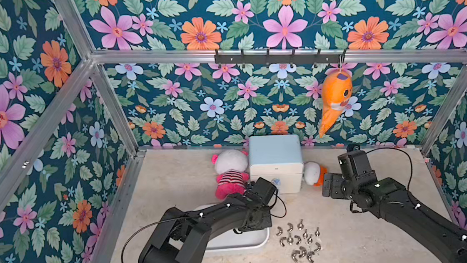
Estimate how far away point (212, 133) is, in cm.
121.3
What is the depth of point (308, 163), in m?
1.11
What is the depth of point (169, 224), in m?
0.55
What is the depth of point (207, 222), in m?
0.56
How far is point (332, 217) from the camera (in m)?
1.03
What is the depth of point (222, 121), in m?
1.17
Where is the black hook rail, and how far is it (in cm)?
(318, 59), 93.4 cm
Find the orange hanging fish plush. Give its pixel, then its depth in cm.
(338, 82), 93.5 cm
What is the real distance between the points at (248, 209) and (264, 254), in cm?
29.1
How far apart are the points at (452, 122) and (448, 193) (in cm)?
26.0
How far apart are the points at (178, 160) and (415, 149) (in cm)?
94.5
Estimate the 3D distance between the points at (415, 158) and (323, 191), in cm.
58.5
